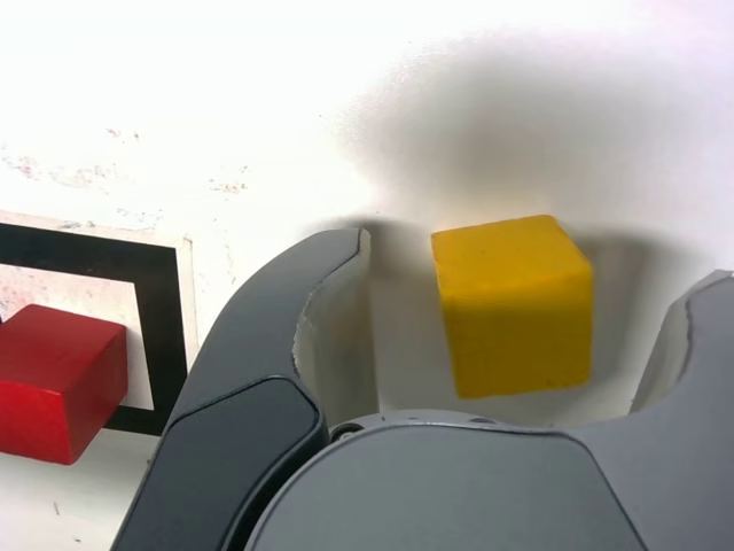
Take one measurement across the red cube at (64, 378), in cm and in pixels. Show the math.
Actual size ≈ 5.9 cm
Edges: (64, 311), (64, 464)
Size in pixels = 464 − 311 = 153 px
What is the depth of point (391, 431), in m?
0.062
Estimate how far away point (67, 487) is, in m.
0.245
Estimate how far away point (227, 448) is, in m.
0.066
